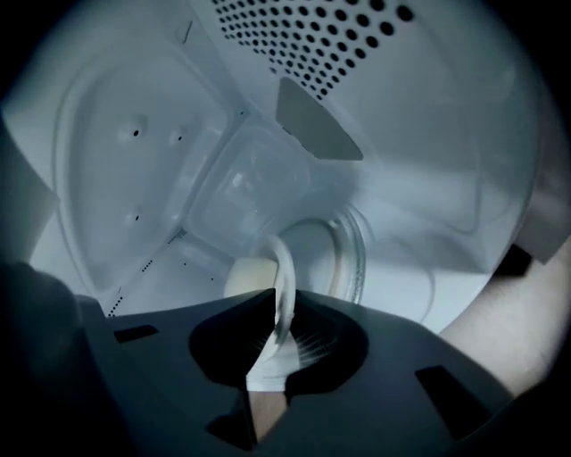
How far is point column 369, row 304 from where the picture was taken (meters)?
Around 0.073 m.
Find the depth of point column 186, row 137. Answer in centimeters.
Its depth is about 13.1 cm.
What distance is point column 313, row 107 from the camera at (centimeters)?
The camera is 6.4 cm from point column 313, row 107.
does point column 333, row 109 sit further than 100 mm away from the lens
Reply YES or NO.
NO
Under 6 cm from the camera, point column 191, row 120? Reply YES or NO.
NO
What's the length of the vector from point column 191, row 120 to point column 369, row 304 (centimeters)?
Close to 25.2 cm.
